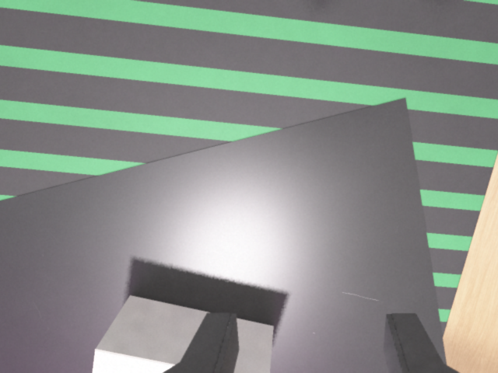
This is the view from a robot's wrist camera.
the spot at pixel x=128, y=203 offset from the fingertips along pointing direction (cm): 12.9
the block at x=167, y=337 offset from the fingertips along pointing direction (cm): 10.1
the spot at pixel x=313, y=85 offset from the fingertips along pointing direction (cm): 13.1
